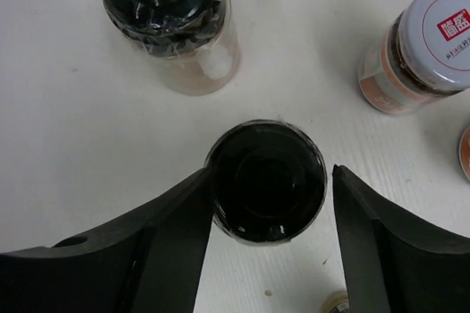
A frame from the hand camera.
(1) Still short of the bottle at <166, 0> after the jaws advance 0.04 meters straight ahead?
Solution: Yes.
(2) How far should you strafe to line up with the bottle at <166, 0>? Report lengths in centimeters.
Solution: Left by 4.8 centimeters.
